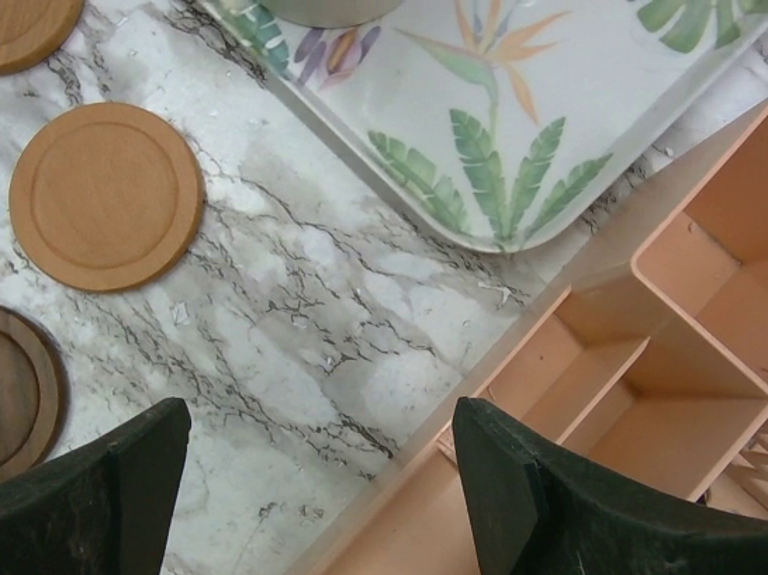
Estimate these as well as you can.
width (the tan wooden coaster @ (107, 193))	9.0 centimetres.
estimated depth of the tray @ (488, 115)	26.1 centimetres.
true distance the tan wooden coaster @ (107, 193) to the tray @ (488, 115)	18.2 centimetres.
